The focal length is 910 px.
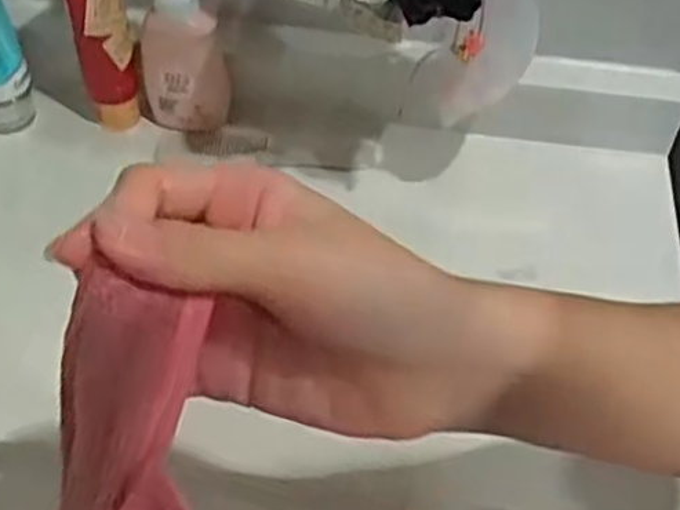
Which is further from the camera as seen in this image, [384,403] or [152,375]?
[384,403]

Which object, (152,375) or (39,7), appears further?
(39,7)

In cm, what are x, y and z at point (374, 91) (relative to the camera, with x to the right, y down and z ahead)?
(2.4, -11.2, 61.5)

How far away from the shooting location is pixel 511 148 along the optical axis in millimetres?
634

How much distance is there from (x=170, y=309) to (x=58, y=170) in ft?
1.323

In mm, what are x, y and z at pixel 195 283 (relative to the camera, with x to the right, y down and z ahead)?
(-37, 7, 237)

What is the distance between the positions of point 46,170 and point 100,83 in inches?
2.76

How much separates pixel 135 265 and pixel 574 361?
0.451 feet

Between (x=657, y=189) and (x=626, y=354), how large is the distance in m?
0.373

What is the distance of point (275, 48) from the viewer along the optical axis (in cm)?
61.7

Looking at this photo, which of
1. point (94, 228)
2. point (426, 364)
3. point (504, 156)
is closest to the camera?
point (94, 228)

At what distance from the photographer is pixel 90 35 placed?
1.836ft

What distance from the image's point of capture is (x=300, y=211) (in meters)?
0.257

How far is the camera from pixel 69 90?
65.4cm

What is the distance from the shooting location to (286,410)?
0.879ft

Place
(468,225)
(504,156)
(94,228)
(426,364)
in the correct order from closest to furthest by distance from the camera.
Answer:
1. (94,228)
2. (426,364)
3. (468,225)
4. (504,156)

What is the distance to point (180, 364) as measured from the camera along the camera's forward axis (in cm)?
23.8

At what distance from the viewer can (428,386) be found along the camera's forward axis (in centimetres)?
26.1

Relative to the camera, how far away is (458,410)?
0.872 feet

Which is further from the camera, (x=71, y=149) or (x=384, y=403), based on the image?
(x=71, y=149)

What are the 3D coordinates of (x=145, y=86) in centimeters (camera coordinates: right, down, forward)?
(-13.0, -11.3, 60.5)

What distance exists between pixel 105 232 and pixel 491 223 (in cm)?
39.0

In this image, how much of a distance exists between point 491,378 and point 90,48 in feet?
1.313
